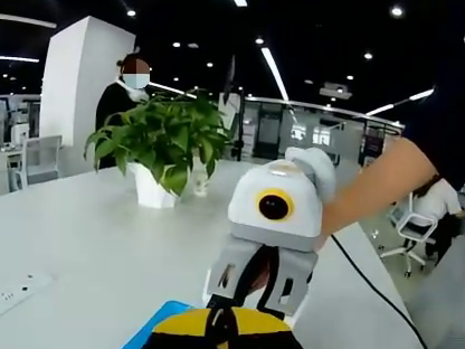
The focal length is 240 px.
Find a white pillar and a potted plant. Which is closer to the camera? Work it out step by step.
White pillar: at (84, 50), depth ~ 216.0 cm
Potted plant: at (161, 137), depth ~ 53.7 cm
Compare the depths: 53.7 < 216.0
Closer to the camera: potted plant
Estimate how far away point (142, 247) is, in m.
0.444
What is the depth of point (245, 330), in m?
0.083
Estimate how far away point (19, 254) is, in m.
0.330
